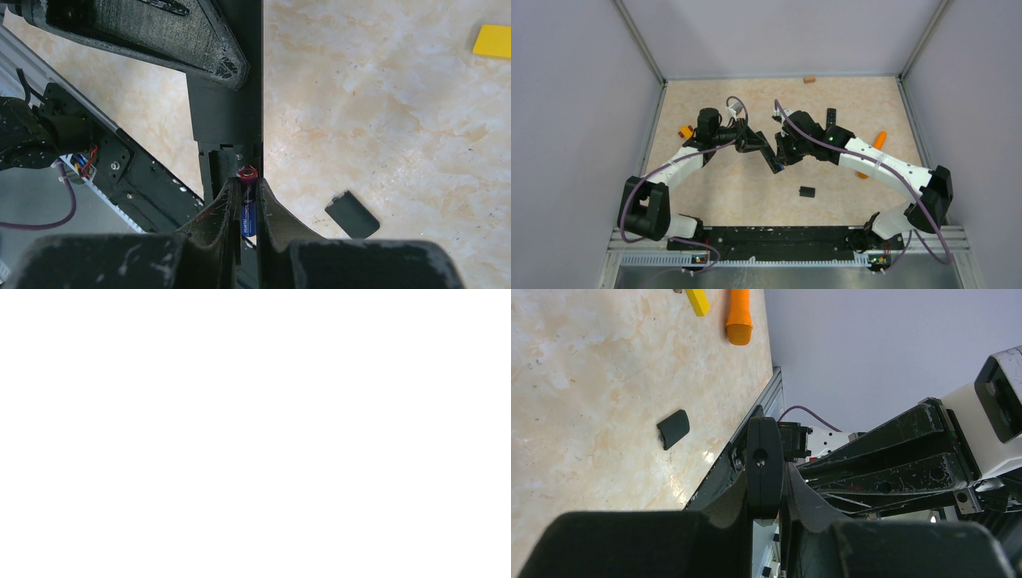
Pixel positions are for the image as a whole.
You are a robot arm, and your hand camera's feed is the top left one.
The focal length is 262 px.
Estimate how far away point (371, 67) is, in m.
0.282
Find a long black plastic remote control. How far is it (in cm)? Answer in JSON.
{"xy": [222, 114], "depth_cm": 13.2}
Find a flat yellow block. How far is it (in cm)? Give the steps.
Location: (494, 41)
Opposite edges: (491, 57), (494, 25)
Span in the image = sqrt((494 - 491)^2 + (57 - 25)^2) = 32 px
True span ≈ 2.8 cm
Depth = focal length * true span / span in the image = 262 * 2.8 / 32 = 22.9 cm
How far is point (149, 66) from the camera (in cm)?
37.4
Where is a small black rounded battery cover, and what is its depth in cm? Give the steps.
Location: (352, 213)
Opposite edges: (334, 197), (369, 235)
Span in the image = sqrt((369 - 334)^2 + (235 - 197)^2) = 52 px
True span ≈ 6.0 cm
Depth = focal length * true span / span in the image = 262 * 6.0 / 52 = 30.2 cm
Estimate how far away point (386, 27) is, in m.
0.271
